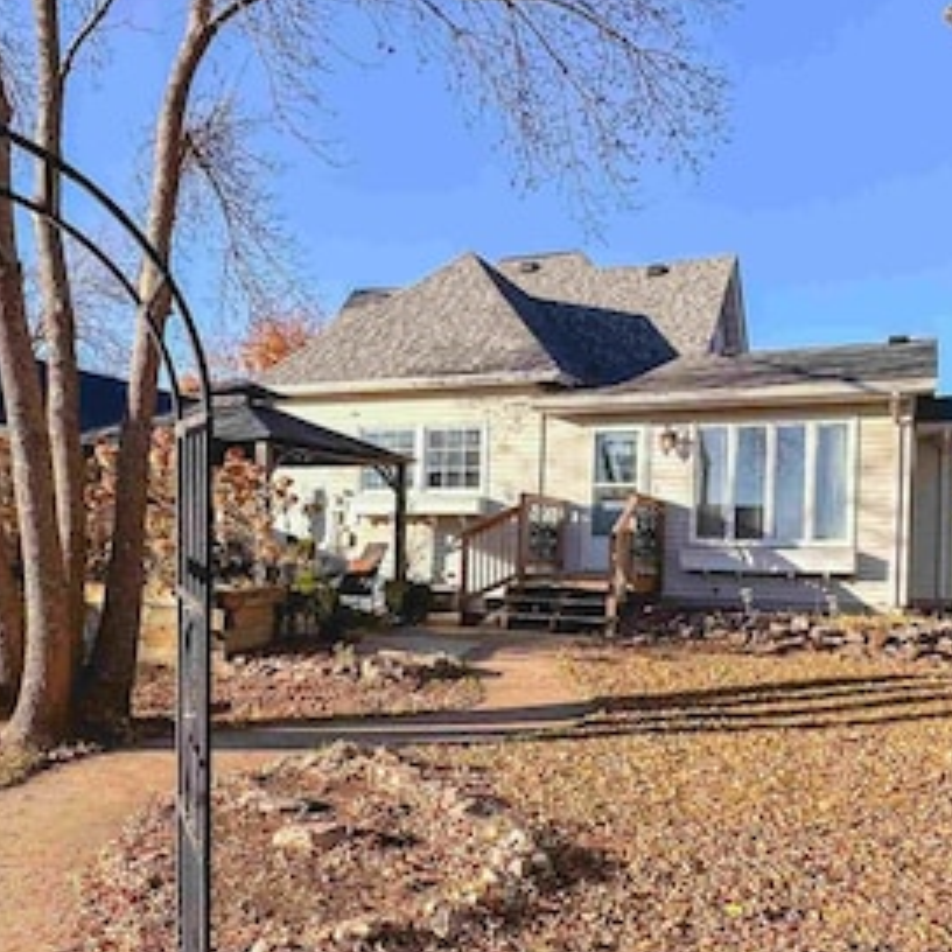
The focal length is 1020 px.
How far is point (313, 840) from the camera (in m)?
5.08
